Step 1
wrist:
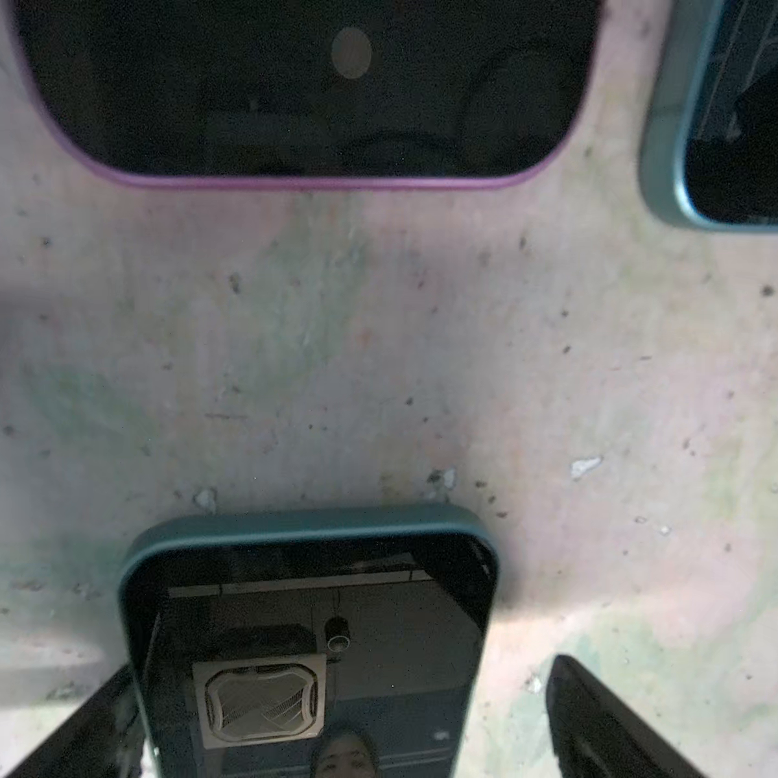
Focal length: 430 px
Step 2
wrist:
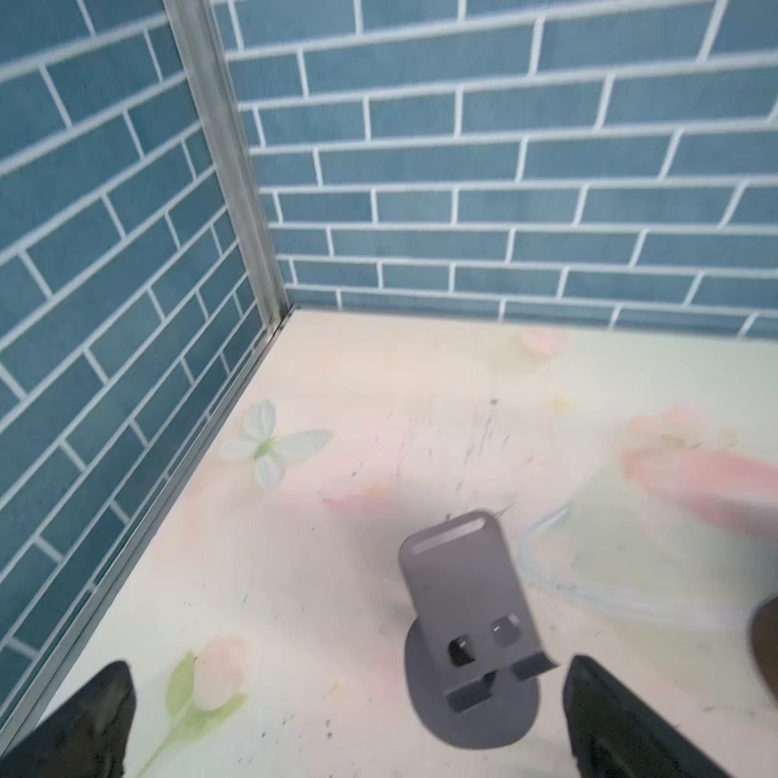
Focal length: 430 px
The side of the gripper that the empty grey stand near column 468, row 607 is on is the right.
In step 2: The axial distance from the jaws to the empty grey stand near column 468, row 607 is eleven centimetres.
